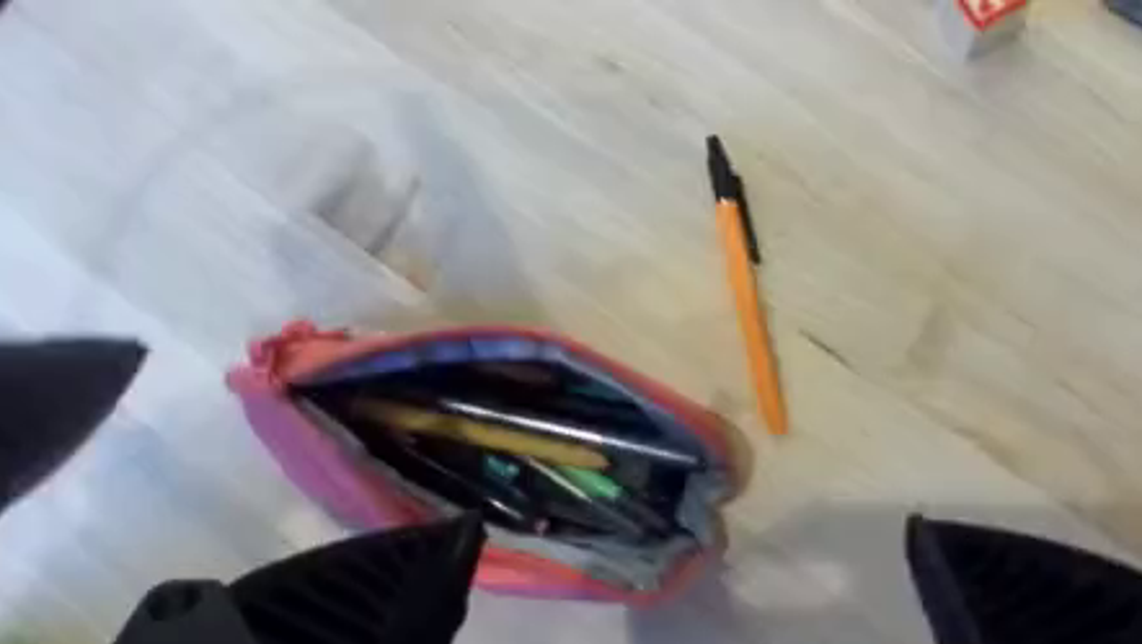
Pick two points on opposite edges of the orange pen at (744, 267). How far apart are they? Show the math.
Physical size: about 14.5 cm
Endpoints: (717, 139), (781, 435)
Size in the image = sqrt((781 - 717)^2 + (435 - 139)^2) = 303 px
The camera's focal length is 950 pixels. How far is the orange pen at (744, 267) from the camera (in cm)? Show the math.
Depth = focal length * physical size / size in the image = 950 * 14.5 / 303 = 45.5 cm
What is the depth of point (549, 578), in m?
0.374
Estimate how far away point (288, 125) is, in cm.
48.1
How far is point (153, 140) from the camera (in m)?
0.487
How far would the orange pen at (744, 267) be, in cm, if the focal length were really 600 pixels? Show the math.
Depth = focal length * physical size / size in the image = 600 * 14.5 / 303 = 28.7 cm
